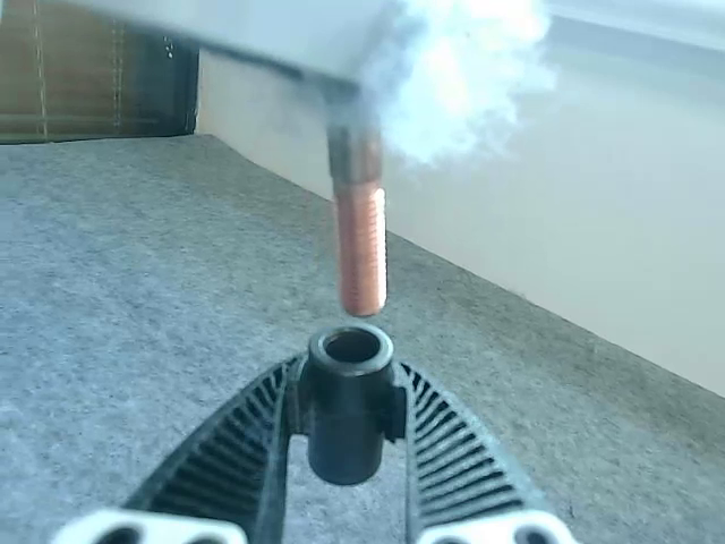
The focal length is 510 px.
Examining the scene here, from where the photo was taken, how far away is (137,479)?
24.6cm

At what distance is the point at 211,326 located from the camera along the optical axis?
0.360 metres

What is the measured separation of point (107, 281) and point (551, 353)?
13.87 inches

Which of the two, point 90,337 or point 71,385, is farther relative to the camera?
point 90,337

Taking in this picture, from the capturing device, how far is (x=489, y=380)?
0.373 m

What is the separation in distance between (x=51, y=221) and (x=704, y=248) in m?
0.538

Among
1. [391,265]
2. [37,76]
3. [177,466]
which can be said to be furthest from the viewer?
[37,76]

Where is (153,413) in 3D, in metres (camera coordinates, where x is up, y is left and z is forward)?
(-0.078, 0.123, 0.283)

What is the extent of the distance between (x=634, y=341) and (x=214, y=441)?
0.440 meters

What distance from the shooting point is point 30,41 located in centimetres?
58.9

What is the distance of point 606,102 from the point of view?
0.413m

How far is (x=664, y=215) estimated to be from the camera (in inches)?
16.09

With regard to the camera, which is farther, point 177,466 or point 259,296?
point 259,296

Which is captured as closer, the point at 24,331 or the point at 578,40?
the point at 24,331

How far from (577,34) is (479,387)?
29.1 cm

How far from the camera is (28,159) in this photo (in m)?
0.549

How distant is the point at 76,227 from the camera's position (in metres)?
0.444

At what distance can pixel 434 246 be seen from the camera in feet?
1.806

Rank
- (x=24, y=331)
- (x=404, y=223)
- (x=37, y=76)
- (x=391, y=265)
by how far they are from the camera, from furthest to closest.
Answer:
(x=37, y=76), (x=404, y=223), (x=391, y=265), (x=24, y=331)

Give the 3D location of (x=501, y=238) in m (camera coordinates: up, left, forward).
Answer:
(0.033, -0.123, 0.501)

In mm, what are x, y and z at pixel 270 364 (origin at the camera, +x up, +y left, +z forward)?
(-61, 70, 338)

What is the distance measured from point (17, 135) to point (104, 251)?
326 mm

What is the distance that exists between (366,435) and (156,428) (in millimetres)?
202
